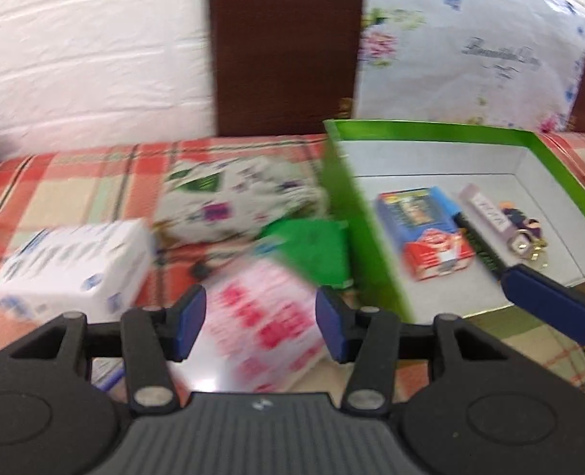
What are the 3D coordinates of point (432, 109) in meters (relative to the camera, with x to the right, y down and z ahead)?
(0.193, -0.168, 0.439)

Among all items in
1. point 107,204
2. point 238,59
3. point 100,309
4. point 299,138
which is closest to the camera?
point 100,309

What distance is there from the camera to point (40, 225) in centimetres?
27.7

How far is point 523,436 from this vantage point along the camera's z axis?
1.85 inches

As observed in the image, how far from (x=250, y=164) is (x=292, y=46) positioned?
0.551 feet

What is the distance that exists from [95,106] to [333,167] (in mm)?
286

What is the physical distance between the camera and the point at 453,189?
1.177ft

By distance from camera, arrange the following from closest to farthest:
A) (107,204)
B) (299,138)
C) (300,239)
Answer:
(300,239), (107,204), (299,138)

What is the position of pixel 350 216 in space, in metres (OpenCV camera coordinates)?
(0.043, -0.015, 0.260)

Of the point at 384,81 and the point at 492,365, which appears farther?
the point at 384,81

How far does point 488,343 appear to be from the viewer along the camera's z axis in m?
0.08

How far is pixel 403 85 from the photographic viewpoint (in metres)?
0.40

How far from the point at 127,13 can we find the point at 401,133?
1.005 ft

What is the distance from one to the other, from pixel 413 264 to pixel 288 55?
0.823ft

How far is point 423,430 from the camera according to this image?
54 millimetres

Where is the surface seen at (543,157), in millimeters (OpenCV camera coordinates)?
(300, -86, 340)

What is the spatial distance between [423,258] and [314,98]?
230 millimetres

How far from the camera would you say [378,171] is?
1.165 feet

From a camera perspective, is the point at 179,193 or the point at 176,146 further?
the point at 176,146

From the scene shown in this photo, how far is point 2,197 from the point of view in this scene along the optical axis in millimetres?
294

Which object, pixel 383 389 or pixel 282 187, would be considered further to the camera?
pixel 282 187

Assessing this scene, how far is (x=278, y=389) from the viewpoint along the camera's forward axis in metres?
0.19

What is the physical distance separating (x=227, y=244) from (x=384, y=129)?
17.8 cm
